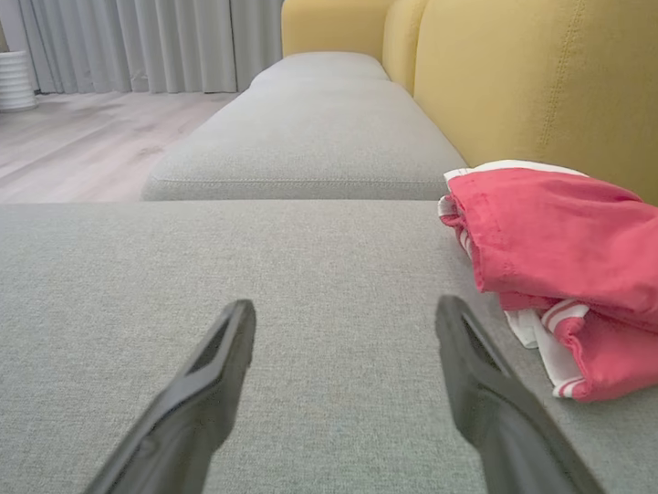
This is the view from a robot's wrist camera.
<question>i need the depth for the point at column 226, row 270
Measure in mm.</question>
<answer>348 mm</answer>
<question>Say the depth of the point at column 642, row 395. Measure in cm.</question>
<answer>24.0 cm</answer>
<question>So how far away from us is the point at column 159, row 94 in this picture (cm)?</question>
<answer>372.0 cm</answer>
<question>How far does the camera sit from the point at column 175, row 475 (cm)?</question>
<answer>6.4 cm</answer>
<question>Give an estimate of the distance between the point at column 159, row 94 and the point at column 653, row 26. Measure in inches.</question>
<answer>147.9 in</answer>
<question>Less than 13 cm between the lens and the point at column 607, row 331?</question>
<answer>No</answer>
